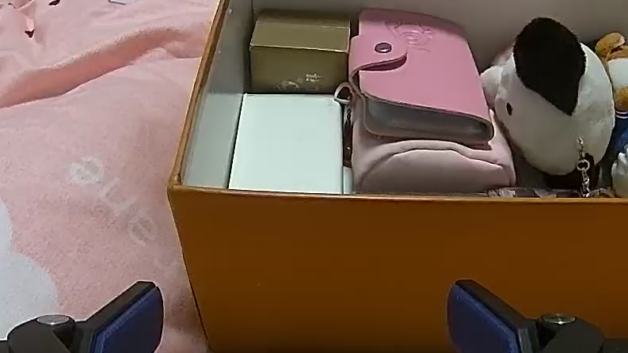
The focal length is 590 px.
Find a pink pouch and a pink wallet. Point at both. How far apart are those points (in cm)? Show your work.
Pink pouch: pixel (386, 162), depth ~ 30.4 cm
Pink wallet: pixel (412, 70), depth ~ 32.5 cm
Gap in the image plane ~ 5.4 cm
Depth gap = 32.5 - 30.4 = 2.1 cm
Total distance = sqrt(gap in the image plane**2 + depth gap**2) = sqrt(5.4**2 + 2.1**2) = 5.8 cm
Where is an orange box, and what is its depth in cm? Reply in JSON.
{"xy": [289, 273], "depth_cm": 21.0}
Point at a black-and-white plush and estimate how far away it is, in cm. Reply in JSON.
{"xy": [549, 91], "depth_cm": 28.5}
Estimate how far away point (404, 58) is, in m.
0.327
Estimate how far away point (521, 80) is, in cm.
29.2
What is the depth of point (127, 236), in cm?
22.9
